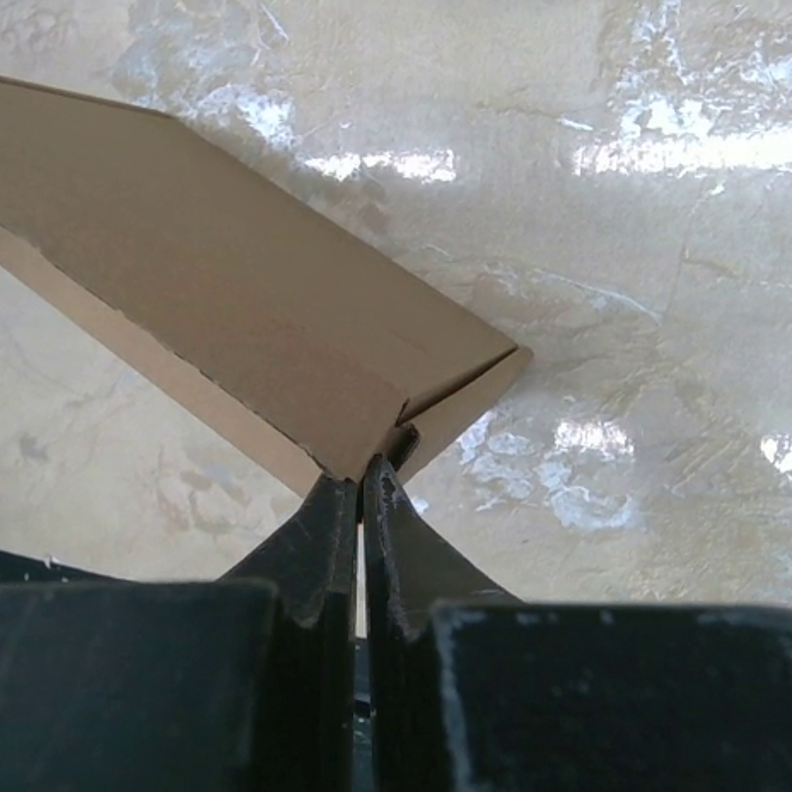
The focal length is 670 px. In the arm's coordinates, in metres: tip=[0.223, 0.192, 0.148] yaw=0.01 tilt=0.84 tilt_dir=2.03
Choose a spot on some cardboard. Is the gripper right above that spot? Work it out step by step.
Cardboard: at (321, 357)
Where the gripper would land: (509, 395)
Gap right in the image ~ -0.014 m
Gap up in the image ~ 0.024 m
Image right, in the arm's axes = (cos(yaw), sin(yaw)) = (cos(0.01), sin(0.01)) = (1.000, 0.010)
Image up, in the arm's axes = (-sin(yaw), cos(yaw)) = (-0.010, 1.000)
Move = gap right * image right + gap up * image up = -0.014 * (1.000, 0.010) + 0.024 * (-0.010, 1.000) = (-0.014, 0.024) m
New position = tip + move = (0.223, 0.192) + (-0.014, 0.024) = (0.209, 0.216) m
Distance to move = sqrt((-0.014)**2 + 0.024**2) = 0.028 m
Lined up (within 0.02 m)? 0.028 >= 0.02, so no
